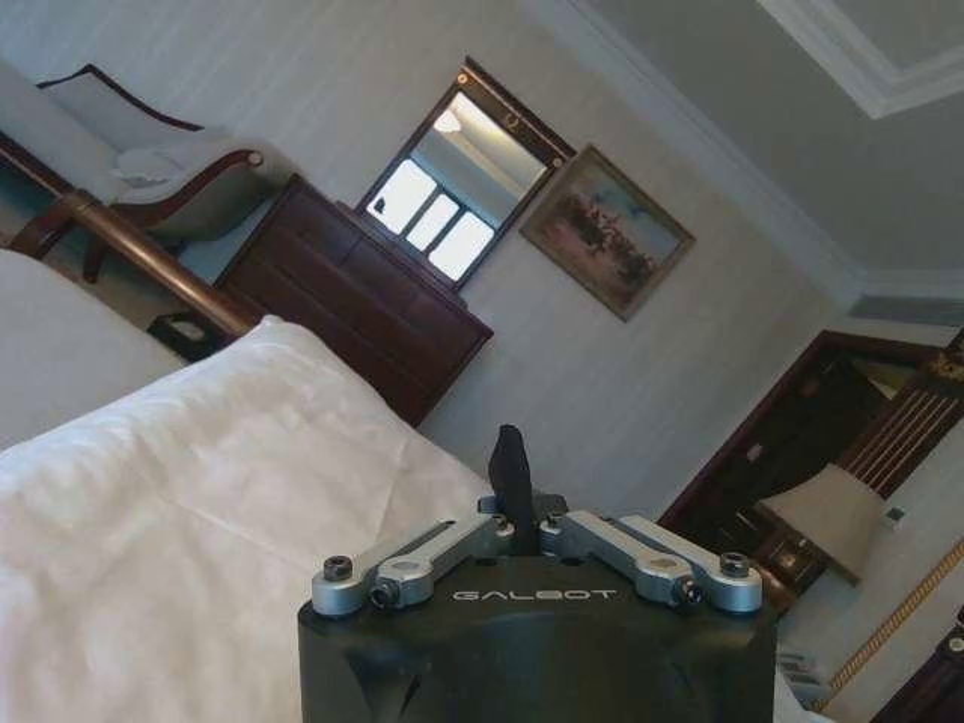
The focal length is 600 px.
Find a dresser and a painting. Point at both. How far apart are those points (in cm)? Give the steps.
Dresser: at (354, 294), depth ≈ 274.8 cm
Painting: at (610, 229), depth ≈ 328.1 cm
Difference across the image ≈ 136.5 cm
Depth difference = 328.1 - 274.8 = 53.3 cm
Distance = √(difference across the image² + depth difference²) = √(136.5² + 53.3²) = 146.5 cm
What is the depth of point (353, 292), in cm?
274.6
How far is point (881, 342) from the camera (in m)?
2.998
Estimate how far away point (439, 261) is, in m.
3.201
